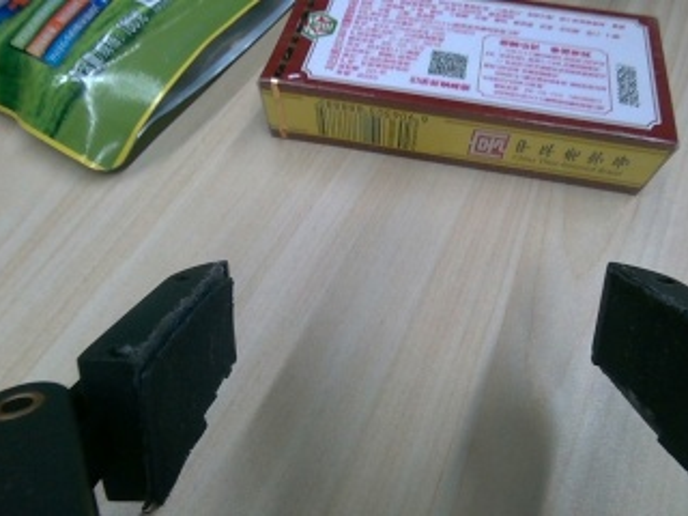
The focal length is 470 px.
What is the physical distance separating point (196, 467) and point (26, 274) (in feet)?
0.25

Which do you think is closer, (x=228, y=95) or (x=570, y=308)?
(x=570, y=308)

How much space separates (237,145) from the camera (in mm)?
159

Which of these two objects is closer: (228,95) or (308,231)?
(308,231)

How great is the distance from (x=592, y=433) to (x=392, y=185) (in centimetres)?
8.9

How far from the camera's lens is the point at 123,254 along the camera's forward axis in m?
0.14

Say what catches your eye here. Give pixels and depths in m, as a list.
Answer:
- box (478,80): 0.135 m

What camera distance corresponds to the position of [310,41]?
146 mm

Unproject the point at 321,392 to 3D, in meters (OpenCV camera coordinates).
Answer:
(-0.006, 0.034, 0.120)

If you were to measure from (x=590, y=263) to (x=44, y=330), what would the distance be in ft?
0.51

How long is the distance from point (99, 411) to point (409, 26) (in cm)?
13.7

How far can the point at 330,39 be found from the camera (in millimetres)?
146

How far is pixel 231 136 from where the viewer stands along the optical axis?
0.529 ft

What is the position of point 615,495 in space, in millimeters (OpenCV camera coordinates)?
(63, 56, 104)

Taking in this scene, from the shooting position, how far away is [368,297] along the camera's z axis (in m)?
0.13

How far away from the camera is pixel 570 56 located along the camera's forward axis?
0.14 metres

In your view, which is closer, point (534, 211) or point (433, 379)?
point (433, 379)

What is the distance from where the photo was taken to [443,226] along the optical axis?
0.460 ft
